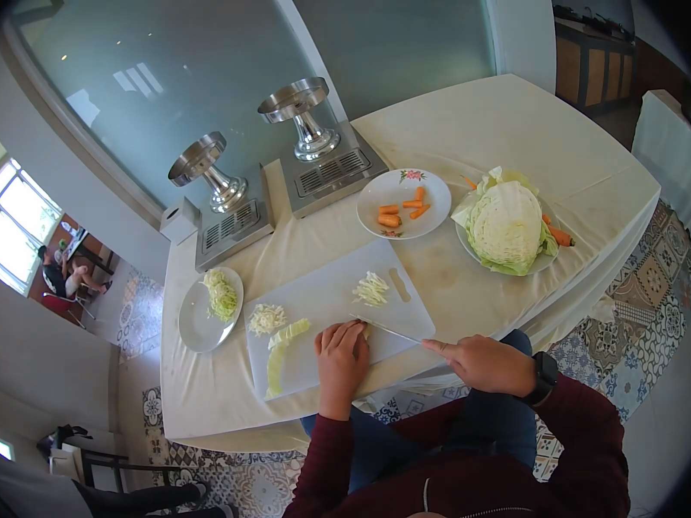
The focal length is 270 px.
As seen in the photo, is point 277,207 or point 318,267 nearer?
point 318,267

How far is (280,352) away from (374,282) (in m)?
0.215

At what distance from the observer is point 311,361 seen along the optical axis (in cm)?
45.2

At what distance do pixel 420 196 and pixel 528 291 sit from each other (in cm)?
30.0

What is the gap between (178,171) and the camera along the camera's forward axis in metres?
0.680

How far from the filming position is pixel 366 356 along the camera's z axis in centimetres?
40.7

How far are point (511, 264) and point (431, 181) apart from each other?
0.268 metres

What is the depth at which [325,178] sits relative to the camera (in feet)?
2.189

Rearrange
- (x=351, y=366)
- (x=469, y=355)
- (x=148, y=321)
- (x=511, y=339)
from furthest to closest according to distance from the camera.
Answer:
(x=148, y=321) → (x=511, y=339) → (x=351, y=366) → (x=469, y=355)

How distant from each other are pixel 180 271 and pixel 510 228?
910mm

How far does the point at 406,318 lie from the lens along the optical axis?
43.9cm

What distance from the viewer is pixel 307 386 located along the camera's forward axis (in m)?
0.437

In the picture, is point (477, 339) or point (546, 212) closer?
point (477, 339)

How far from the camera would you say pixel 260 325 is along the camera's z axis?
1.652 feet

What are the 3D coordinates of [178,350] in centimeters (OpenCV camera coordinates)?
(-43.8, 24.2, 57.1)

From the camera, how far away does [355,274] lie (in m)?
0.519

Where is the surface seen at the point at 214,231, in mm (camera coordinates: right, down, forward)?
(-379, -82, 706)

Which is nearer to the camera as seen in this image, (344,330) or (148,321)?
(344,330)

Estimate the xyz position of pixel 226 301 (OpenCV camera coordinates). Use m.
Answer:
(-0.268, 0.096, 0.553)

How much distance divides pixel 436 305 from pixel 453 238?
13.7cm

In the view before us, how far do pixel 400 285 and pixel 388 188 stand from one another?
0.241 m

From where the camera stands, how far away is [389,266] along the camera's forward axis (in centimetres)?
50.5

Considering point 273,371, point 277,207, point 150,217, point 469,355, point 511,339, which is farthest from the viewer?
point 150,217
